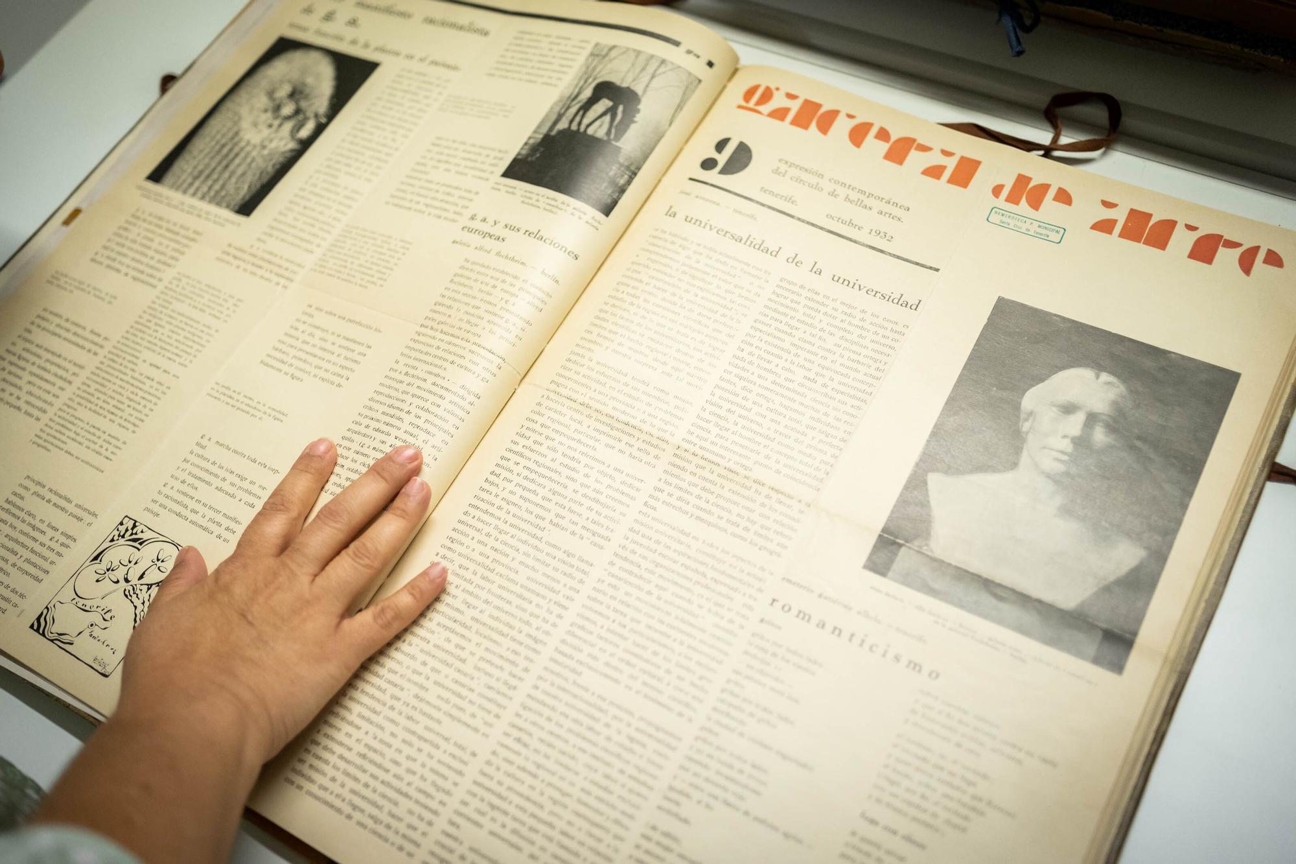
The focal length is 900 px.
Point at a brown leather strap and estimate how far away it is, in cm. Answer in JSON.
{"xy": [1056, 126], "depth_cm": 47.6}
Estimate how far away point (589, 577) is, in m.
0.394
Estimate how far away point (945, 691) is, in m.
0.368
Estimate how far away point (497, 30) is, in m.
0.522
